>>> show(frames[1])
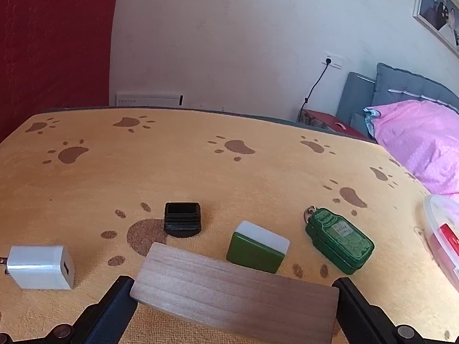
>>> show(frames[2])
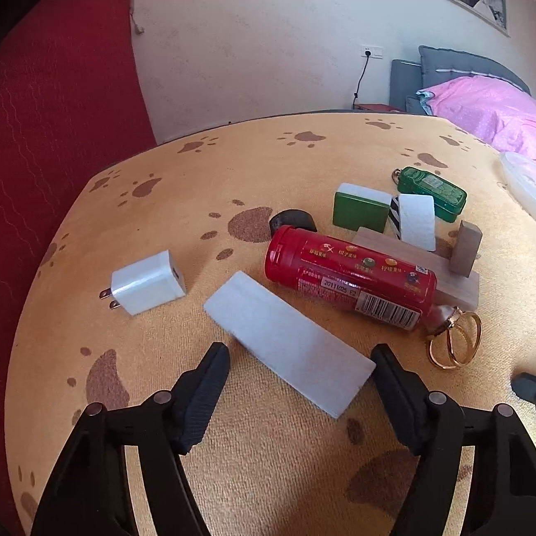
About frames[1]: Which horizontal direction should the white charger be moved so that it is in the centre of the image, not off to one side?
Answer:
Right
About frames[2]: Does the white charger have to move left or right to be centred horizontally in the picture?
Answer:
Right
